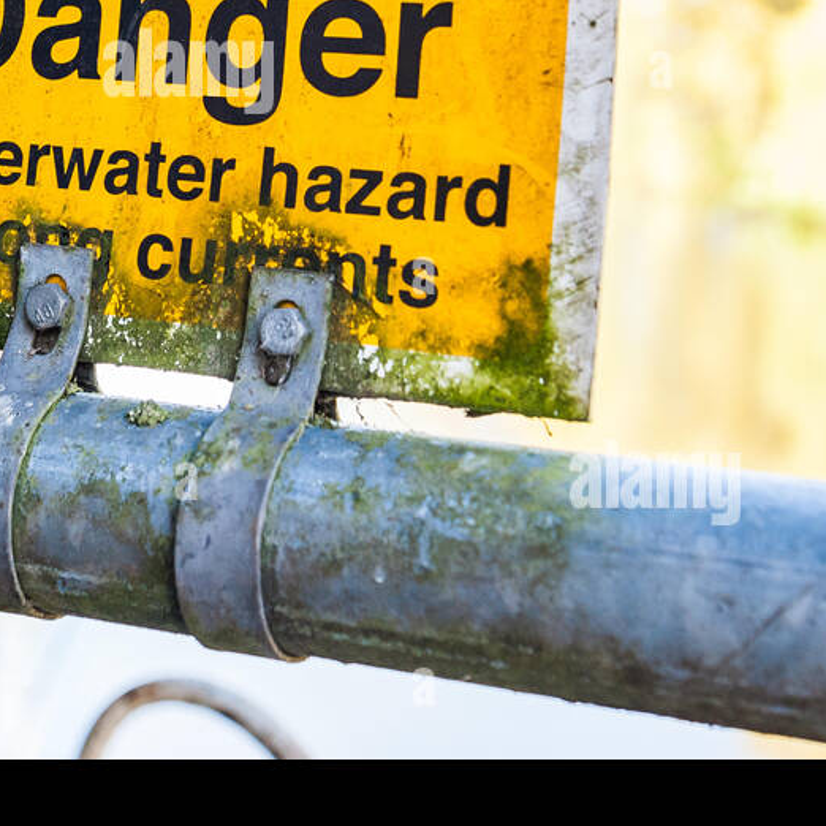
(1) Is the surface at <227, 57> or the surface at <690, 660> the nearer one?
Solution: The surface at <690, 660>.
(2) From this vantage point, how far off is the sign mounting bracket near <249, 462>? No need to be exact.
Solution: Around 45 cm.
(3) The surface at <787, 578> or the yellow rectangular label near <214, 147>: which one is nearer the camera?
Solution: The surface at <787, 578>.
